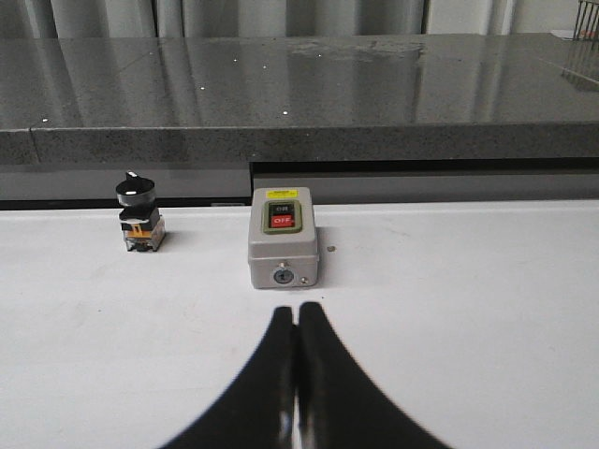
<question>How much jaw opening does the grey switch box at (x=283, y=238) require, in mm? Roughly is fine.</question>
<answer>57</answer>
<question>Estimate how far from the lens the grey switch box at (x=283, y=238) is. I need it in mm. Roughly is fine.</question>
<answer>375</answer>
